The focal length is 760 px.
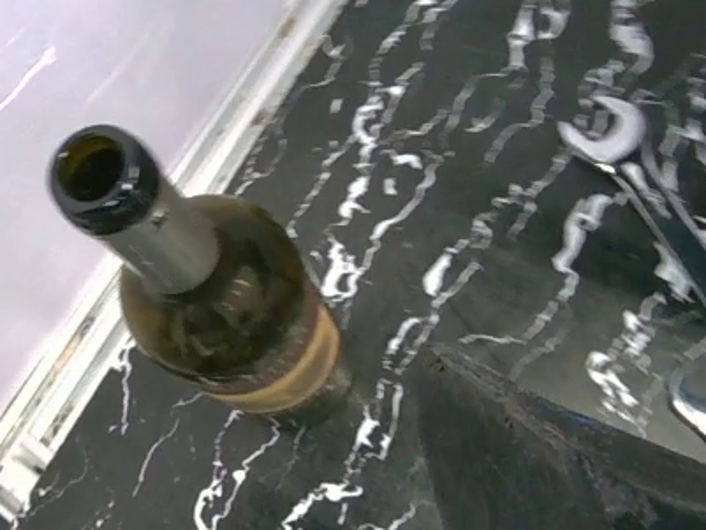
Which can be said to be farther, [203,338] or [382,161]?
[382,161]

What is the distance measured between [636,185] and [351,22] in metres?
0.210

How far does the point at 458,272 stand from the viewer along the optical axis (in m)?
0.471

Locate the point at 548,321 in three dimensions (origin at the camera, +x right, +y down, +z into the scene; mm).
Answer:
(106, 32, 457)

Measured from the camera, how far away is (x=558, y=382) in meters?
0.446

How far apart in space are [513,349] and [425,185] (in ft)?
0.369

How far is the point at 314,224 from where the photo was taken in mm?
491

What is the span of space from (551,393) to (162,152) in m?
0.292

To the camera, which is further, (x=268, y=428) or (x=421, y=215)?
(x=421, y=215)

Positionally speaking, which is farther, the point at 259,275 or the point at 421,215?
the point at 421,215

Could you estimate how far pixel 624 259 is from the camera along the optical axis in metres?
0.463

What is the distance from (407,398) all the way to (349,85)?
8.27 inches

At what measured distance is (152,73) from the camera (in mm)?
478

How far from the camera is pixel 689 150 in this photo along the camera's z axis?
1.572 ft

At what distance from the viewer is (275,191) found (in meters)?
0.501

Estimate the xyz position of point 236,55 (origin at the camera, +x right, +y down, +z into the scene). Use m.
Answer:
(-0.083, -0.149, 0.537)

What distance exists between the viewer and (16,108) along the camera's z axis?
385 millimetres

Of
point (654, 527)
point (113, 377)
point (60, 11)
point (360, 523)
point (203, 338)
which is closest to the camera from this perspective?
point (654, 527)

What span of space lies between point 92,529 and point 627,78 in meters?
0.425

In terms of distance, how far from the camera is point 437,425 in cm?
14.2

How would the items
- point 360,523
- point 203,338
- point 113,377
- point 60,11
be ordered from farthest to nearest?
point 113,377 → point 360,523 → point 60,11 → point 203,338

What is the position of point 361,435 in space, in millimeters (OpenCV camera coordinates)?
(3, 98, 448)

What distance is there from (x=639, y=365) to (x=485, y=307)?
8.4cm
